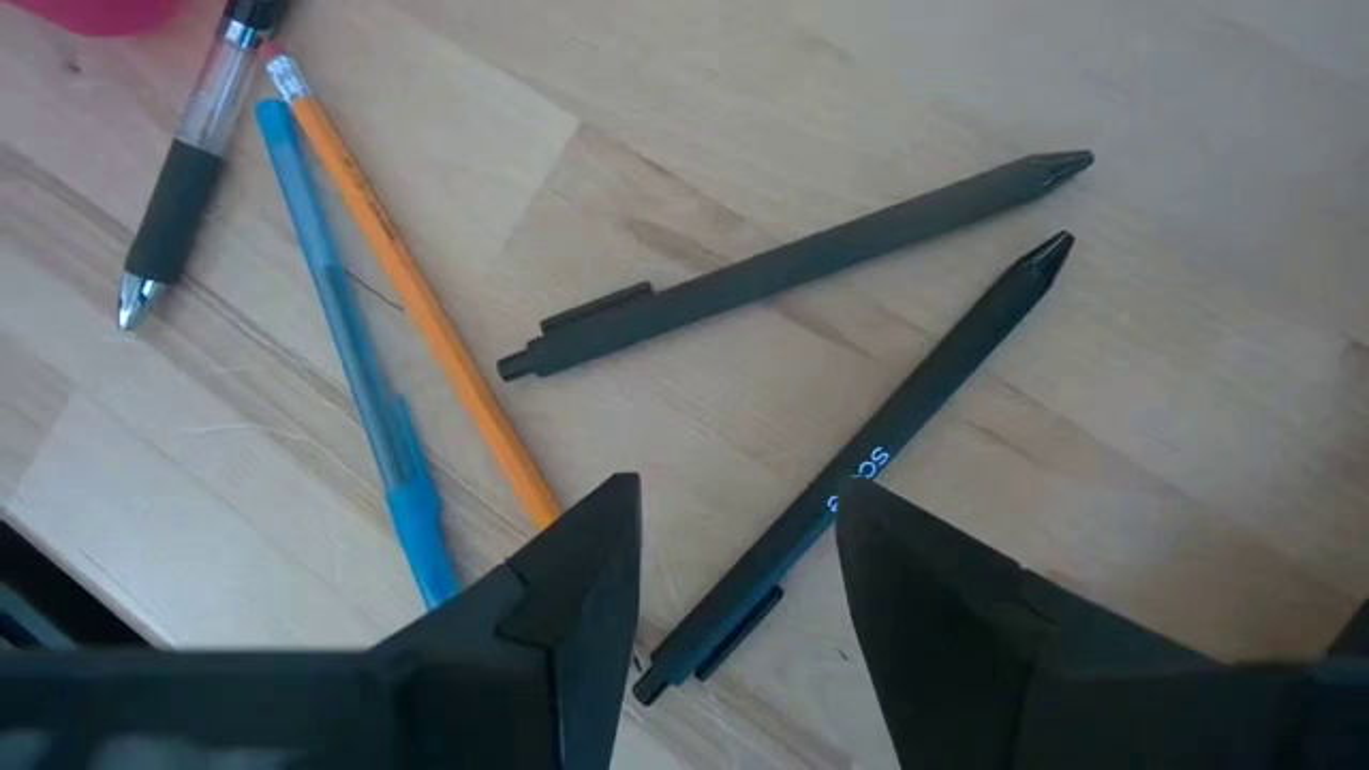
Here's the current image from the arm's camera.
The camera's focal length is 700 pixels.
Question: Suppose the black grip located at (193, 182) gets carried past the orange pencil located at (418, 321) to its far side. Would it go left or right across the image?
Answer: Right.

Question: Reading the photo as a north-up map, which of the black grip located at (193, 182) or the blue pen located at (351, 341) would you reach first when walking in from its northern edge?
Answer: The black grip.

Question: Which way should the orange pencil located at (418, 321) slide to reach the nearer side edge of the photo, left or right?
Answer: Left.

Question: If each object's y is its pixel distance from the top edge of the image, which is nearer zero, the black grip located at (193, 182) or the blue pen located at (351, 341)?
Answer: The black grip.

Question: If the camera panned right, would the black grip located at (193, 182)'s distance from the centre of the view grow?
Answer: Yes.

